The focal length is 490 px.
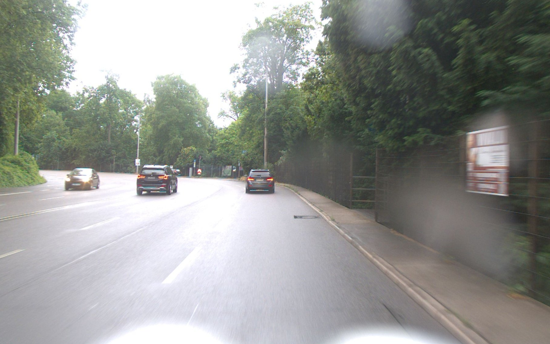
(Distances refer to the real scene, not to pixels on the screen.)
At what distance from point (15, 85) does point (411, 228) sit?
32.5 meters

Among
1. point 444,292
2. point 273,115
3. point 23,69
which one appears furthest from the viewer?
point 273,115

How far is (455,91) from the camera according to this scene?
861 cm

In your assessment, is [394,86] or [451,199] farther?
[394,86]

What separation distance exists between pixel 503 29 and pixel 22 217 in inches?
524

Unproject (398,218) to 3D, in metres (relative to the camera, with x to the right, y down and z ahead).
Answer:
(2.83, 1.01, 11.27)

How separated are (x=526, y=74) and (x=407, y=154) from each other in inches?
127

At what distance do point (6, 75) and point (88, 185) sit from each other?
892 centimetres

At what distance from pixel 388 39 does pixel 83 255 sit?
253 inches

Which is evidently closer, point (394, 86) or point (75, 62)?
point (394, 86)

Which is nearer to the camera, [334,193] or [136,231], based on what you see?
[136,231]

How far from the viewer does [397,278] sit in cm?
678

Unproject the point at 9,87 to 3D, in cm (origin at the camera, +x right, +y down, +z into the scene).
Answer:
(-2105, -634, 3924)

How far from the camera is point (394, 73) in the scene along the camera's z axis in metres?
9.34

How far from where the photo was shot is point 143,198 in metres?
24.5

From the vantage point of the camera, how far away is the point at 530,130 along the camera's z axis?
7.07 metres

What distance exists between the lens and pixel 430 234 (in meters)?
9.03

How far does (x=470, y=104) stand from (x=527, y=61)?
8.00 feet

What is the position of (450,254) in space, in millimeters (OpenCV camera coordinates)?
(2736, 1226, 7672)

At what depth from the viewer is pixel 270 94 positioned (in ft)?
185

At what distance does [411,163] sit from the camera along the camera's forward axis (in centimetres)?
1016

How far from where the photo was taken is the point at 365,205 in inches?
738

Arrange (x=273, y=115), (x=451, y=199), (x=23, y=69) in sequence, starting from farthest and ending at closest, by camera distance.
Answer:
1. (x=273, y=115)
2. (x=23, y=69)
3. (x=451, y=199)
